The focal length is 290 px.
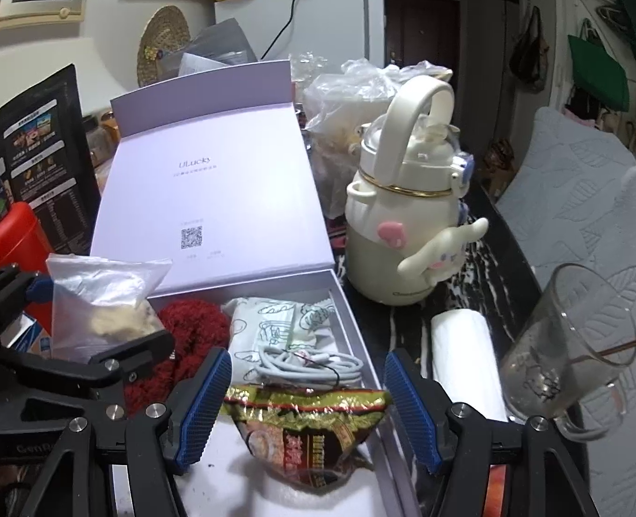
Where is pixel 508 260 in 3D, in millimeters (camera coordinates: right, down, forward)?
(247, -1, 316)

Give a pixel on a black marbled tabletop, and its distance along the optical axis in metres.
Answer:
(483, 292), 0.276 metres

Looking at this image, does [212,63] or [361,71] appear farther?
[212,63]

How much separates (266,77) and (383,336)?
302mm

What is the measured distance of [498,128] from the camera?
85.59 inches

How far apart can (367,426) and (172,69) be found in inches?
23.09

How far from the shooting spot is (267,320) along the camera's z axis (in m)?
0.184

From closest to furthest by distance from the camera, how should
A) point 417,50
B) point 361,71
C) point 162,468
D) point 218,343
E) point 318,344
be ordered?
point 162,468, point 218,343, point 318,344, point 361,71, point 417,50

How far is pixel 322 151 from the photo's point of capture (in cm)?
31.2

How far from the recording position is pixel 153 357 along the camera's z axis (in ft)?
0.399

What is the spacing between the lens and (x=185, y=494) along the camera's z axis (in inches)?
5.09

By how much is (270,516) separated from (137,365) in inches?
4.98

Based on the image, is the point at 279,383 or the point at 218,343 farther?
the point at 218,343

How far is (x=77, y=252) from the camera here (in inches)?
10.39

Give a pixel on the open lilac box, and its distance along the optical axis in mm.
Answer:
[349,322], 191 mm

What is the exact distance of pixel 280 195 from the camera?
24.6cm

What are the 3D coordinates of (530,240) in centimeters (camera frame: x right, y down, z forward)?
(48.7, -5.0, 52.9)

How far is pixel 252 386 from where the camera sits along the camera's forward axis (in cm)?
13.6

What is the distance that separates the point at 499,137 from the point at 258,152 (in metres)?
2.836
